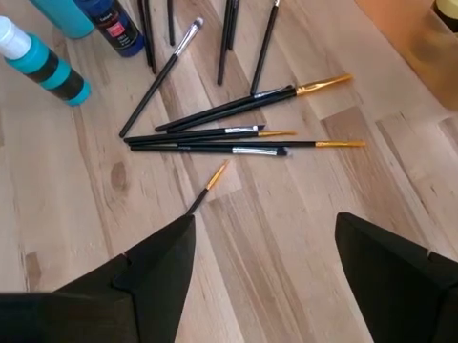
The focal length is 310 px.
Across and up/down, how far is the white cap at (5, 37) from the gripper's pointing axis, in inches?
7.9 left / 2.8 up
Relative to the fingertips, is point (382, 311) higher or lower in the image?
lower
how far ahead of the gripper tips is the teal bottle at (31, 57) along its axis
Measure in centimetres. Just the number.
18.8
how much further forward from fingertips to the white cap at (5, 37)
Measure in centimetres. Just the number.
17.0
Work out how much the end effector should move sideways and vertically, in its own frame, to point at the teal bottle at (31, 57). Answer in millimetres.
195 left / 55 up
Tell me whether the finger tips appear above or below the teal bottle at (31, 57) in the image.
below
